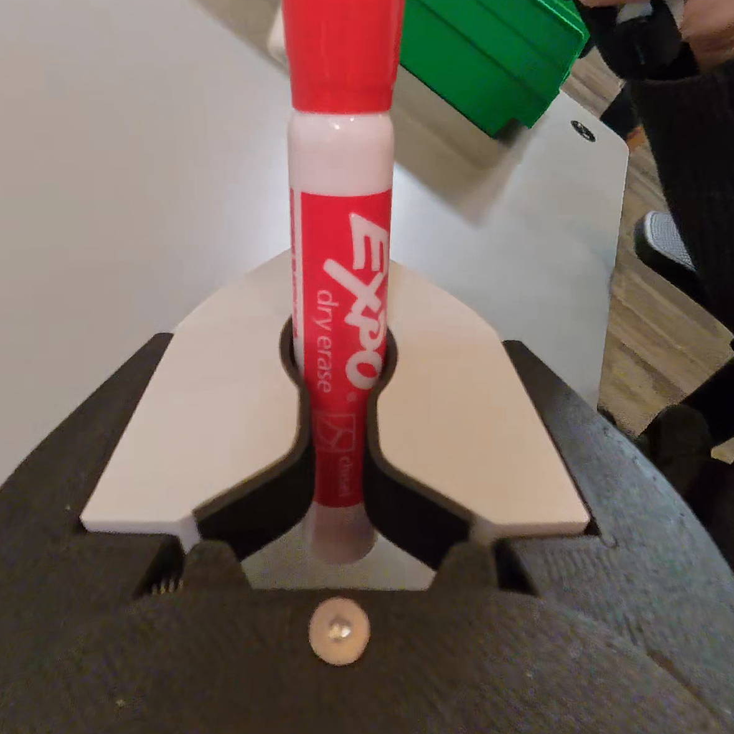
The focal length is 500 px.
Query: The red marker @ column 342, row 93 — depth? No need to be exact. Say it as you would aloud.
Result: six centimetres
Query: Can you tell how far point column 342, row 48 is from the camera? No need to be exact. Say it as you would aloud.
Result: six centimetres
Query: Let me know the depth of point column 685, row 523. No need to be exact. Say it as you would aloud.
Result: seven centimetres
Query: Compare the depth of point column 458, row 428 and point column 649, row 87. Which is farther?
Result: point column 649, row 87
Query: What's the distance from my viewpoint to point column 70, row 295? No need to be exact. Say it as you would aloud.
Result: seventeen centimetres
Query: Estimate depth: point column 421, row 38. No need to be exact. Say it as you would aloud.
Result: thirty-eight centimetres
